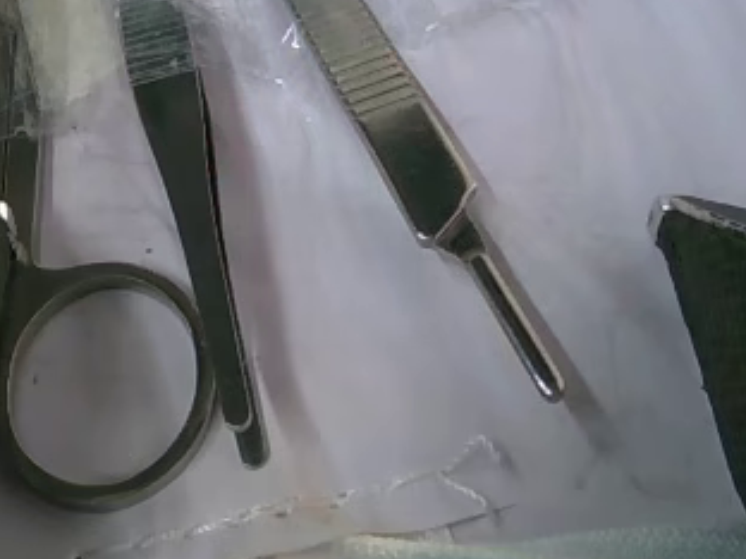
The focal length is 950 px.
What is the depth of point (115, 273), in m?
0.106
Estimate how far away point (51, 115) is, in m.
0.121
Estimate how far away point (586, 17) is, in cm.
12.5
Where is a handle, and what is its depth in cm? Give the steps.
Location: (39, 292)
Endpoints: (102, 263), (102, 510)
Size in pixels = 510 - 263 = 247 px
Real size ~ 2.7 cm
Depth = focal length * real size / size in pixels = 950 * 2.7 / 247 = 10.4 cm
